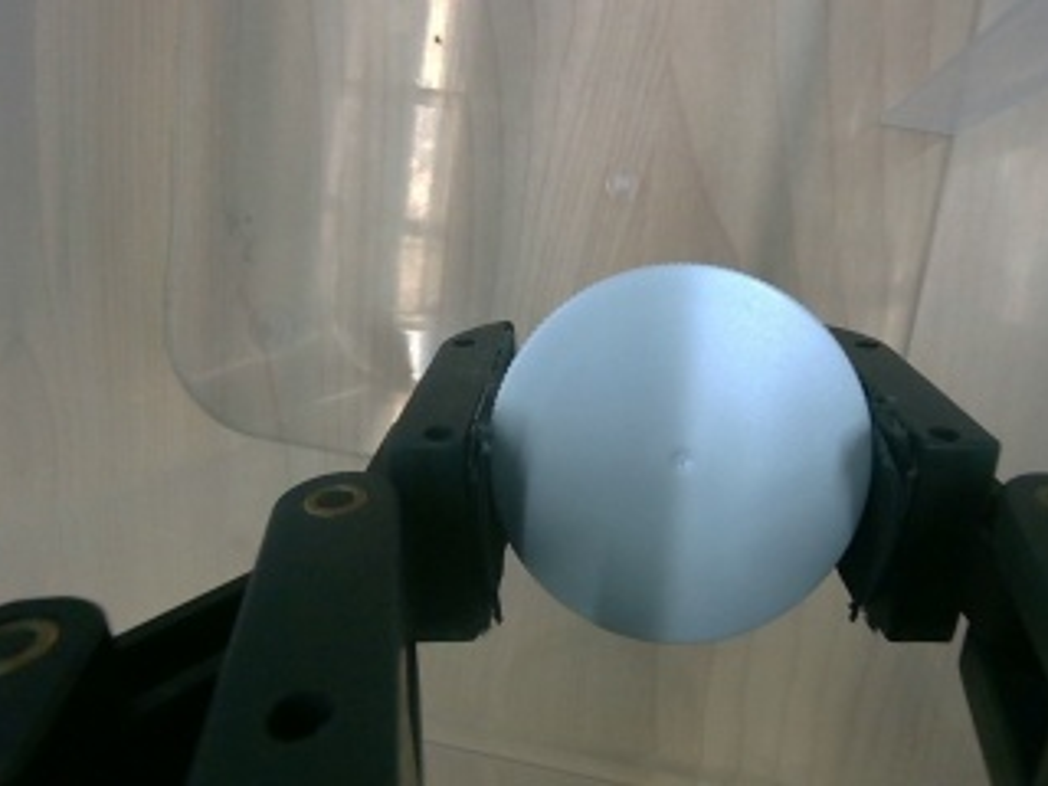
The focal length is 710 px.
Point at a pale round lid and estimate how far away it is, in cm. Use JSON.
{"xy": [682, 450], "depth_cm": 8.4}
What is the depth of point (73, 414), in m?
0.180
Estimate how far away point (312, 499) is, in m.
0.074
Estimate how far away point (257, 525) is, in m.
0.181
